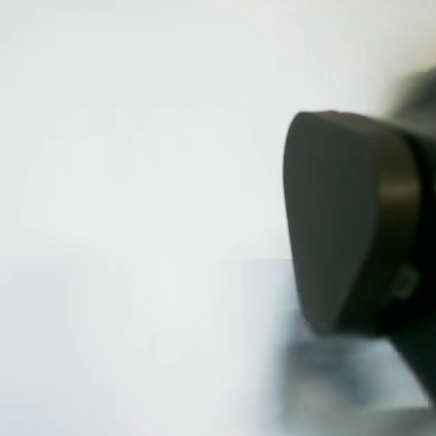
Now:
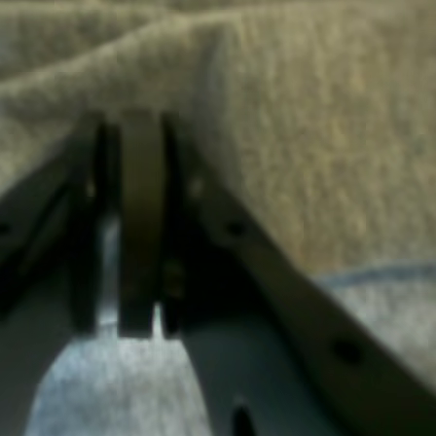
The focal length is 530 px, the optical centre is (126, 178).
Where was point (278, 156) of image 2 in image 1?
out of view
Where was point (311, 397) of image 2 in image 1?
on the gripper
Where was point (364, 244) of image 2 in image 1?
out of view
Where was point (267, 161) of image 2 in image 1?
out of view
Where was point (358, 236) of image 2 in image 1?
out of view
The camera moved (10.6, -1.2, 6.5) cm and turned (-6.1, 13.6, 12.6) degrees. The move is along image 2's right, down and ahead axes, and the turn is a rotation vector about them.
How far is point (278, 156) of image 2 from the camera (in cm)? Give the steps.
In image 1: out of view, so can't triangulate
Estimated depth ≈ 11.6 cm
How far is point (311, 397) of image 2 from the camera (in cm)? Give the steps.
In image 1: it moves with the camera, so can't triangulate
Estimated depth ≈ 5.8 cm
